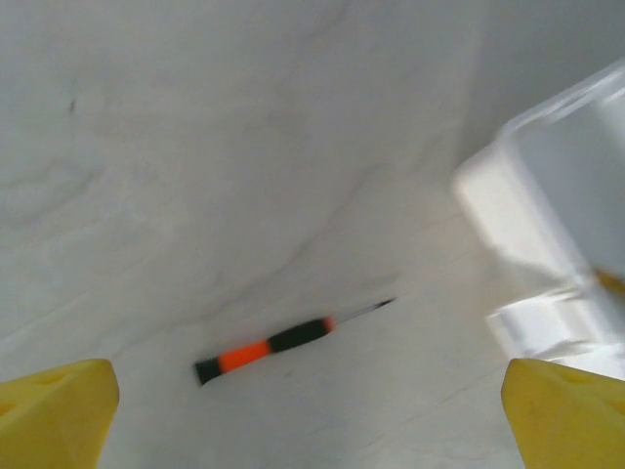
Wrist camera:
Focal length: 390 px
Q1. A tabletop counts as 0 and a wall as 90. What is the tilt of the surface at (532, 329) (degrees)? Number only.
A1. 42

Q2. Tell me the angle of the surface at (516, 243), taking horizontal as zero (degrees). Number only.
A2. 83

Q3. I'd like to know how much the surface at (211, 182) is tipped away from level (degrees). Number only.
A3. 0

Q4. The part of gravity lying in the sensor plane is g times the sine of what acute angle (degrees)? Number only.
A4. 15

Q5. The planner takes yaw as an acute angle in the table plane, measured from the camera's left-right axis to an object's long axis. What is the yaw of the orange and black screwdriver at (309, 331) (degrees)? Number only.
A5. 20

